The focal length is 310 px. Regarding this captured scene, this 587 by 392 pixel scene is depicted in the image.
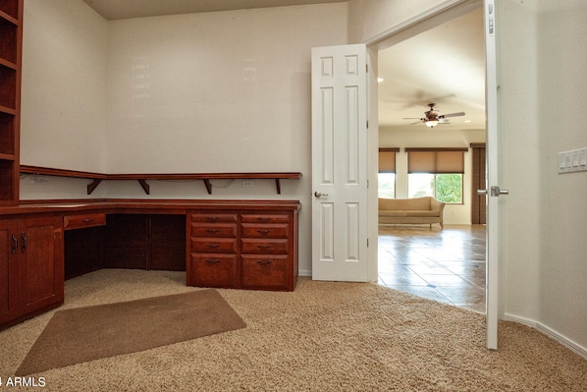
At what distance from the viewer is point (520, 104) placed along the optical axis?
2.08m

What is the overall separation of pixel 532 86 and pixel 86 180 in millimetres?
4083

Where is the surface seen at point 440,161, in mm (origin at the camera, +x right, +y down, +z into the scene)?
(4334, -1021, 9259)

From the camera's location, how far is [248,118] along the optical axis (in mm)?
3420

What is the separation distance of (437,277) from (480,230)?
5.33 m

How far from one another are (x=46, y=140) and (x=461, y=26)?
15.4 ft

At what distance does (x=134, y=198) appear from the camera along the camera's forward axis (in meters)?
3.56

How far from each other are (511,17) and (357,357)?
239 cm

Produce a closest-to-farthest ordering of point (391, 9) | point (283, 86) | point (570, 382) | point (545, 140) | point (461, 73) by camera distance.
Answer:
point (570, 382)
point (545, 140)
point (391, 9)
point (283, 86)
point (461, 73)

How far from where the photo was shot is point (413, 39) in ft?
13.5

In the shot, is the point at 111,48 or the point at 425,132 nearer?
the point at 111,48

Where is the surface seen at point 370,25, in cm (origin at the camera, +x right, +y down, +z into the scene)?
(75, -167, 302)

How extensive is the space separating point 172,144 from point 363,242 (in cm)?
235

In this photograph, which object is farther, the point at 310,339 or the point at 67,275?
the point at 67,275

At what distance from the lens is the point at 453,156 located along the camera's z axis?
9224 mm

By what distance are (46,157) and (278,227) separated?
2.23 metres

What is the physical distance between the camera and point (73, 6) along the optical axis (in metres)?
3.12

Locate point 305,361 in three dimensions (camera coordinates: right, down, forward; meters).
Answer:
(0.06, 0.84, 1.60)

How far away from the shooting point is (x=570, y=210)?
178cm

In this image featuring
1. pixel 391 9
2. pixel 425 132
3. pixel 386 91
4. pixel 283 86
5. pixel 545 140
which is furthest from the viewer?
pixel 425 132

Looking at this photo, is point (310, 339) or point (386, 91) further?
point (386, 91)

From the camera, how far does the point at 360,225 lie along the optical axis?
3014 mm

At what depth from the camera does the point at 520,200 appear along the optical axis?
209cm
